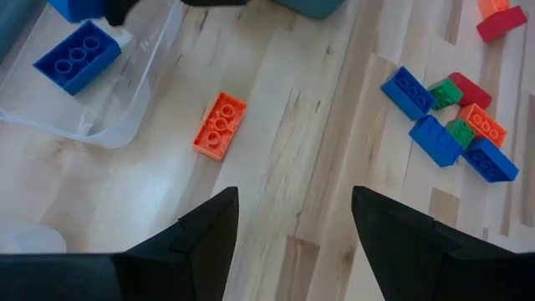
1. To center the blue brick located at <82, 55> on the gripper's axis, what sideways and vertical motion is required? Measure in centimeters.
18.5 centimeters left and 5.6 centimeters up
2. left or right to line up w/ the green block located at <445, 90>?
right
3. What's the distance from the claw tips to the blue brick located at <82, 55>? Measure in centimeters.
25.6 centimeters
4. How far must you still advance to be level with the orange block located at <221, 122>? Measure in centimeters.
17.4 centimeters
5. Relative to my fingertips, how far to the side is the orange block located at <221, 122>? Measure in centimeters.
6.0 centimeters left
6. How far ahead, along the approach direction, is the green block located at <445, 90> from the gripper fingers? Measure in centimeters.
25.9 centimeters
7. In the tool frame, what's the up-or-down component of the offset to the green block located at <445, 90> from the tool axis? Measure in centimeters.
1.3 centimeters up
